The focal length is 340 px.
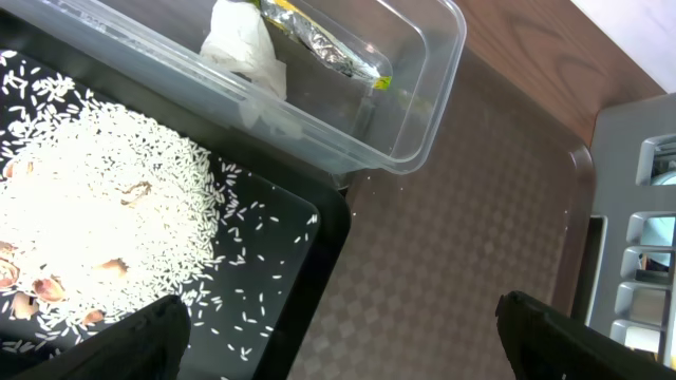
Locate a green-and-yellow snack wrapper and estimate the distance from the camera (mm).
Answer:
(322, 42), 257 mm

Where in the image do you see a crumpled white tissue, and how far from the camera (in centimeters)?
(246,48), 24.9 centimeters

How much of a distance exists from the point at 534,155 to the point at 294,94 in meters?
0.297

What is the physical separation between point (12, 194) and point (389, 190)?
273mm

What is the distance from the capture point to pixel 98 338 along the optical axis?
2.65 inches

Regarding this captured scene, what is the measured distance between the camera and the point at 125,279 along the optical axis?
231mm

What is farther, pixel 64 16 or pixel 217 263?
pixel 217 263

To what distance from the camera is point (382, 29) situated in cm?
27.6

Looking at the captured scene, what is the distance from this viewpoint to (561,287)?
396 millimetres

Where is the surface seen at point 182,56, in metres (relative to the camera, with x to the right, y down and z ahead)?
(-0.078, -0.066, 0.167)

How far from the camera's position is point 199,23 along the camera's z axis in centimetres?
26.4

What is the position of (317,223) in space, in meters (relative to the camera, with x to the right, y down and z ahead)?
(-0.020, 0.027, 0.288)

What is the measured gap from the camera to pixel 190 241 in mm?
249

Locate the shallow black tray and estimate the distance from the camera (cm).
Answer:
[289, 268], 27.6 cm

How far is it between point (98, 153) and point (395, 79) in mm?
233

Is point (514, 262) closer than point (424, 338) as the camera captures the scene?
No

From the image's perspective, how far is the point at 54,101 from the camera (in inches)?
8.86

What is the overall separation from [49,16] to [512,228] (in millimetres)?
421

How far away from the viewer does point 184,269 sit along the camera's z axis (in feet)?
0.807

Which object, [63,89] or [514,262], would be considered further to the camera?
[514,262]
